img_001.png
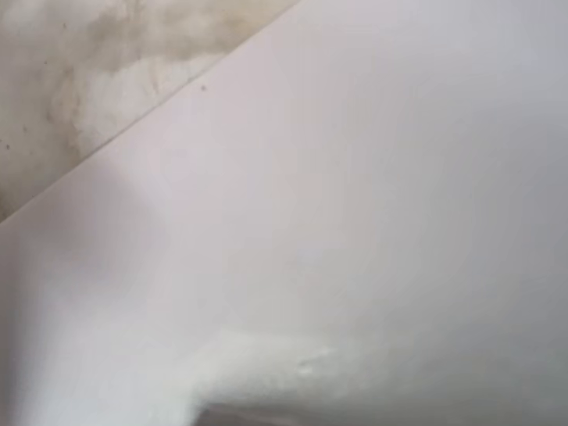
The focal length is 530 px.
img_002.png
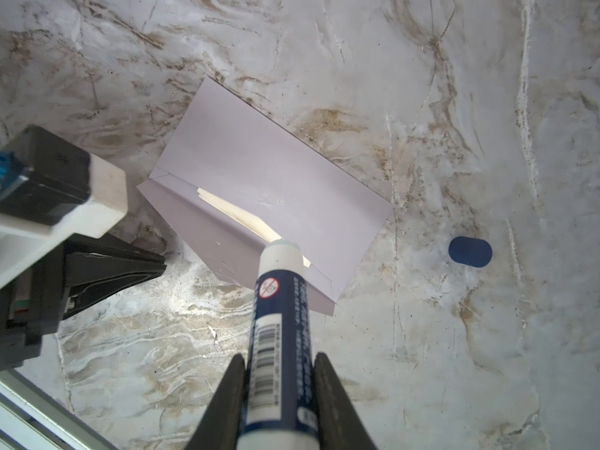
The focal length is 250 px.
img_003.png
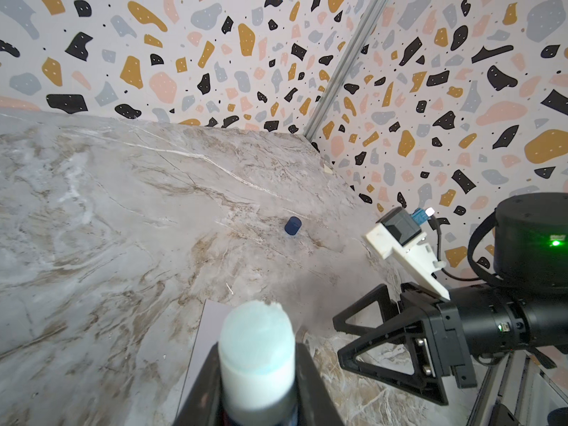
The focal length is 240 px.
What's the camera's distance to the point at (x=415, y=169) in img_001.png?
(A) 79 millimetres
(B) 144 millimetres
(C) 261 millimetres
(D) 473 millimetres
(A)
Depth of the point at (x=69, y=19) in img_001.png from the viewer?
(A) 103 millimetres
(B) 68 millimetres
(A)
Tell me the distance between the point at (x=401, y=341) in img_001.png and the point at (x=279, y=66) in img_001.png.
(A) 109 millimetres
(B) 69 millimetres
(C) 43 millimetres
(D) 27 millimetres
(C)
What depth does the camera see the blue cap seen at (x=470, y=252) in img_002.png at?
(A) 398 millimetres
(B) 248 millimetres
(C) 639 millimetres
(B)
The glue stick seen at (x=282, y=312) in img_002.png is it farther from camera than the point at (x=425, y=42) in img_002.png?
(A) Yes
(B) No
(B)
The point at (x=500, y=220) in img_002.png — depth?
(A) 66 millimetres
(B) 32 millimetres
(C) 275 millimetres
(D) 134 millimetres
(C)
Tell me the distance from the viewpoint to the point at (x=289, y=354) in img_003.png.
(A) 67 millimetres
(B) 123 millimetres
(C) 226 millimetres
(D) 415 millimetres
(A)
